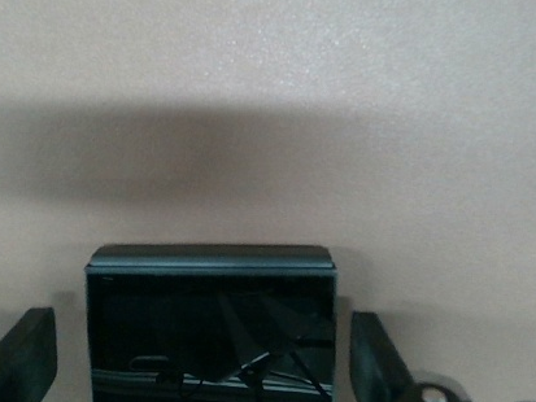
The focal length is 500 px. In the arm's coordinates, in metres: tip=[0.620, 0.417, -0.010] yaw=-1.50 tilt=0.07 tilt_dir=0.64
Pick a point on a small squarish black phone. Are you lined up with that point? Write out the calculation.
Small squarish black phone: pixel (212, 345)
Going straight down, the gripper lands at: (207, 322)
Gap right in the image ~ 0.004 m
Gap up in the image ~ 0.003 m
Image right, in the arm's axes = (cos(yaw), sin(yaw)) = (cos(-1.50), sin(-1.50)) = (0.071, -0.997)
Image up, in the arm's axes = (-sin(yaw), cos(yaw)) = (0.997, 0.071)
Move = gap right * image right + gap up * image up = 0.004 * (0.071, -0.997) + 0.003 * (0.997, 0.071) = (0.003, -0.004) m
New position = tip + move = (0.620, 0.417) + (0.003, -0.004) = (0.623, 0.413) m
Length of the move = sqrt(0.003**2 + (-0.004)**2) = 0.005 m
Lined up (within 0.02 m)? 0.005 < 0.02, so yes
